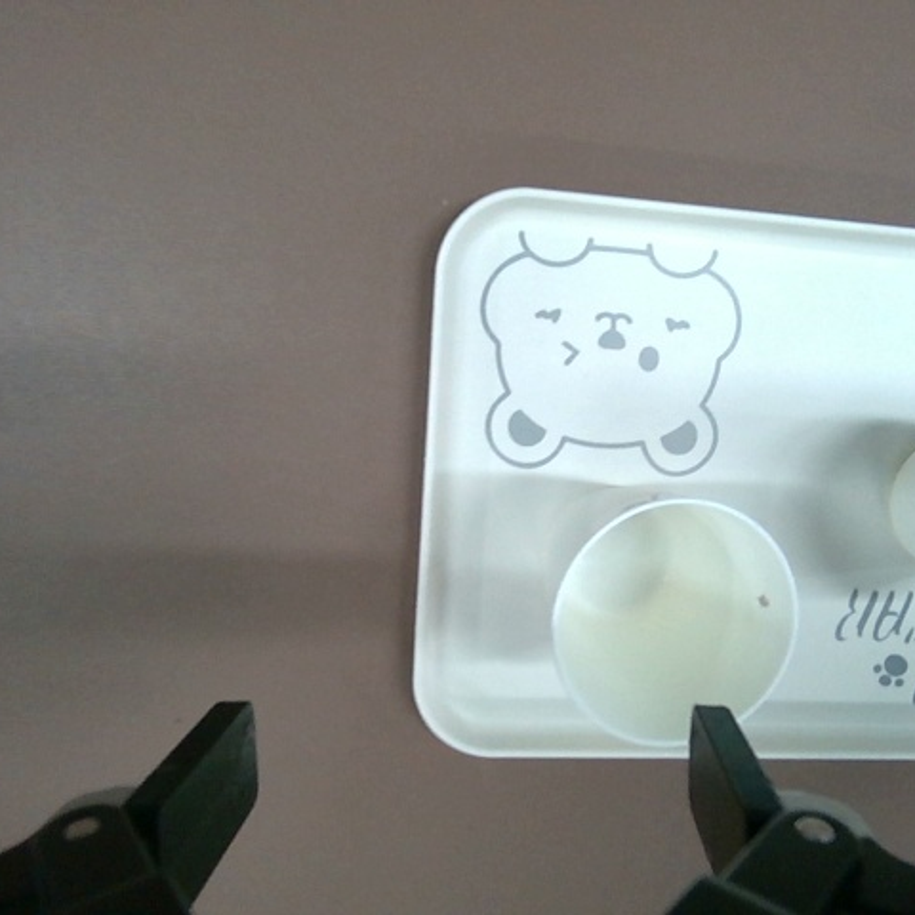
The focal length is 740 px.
1. Which way, right or left, would I slide the gripper in a photo edit to move it away from the cup?
Left
2. As the wrist camera sees it, which direction, left or right, brings the gripper toward contact with the cup?
Right
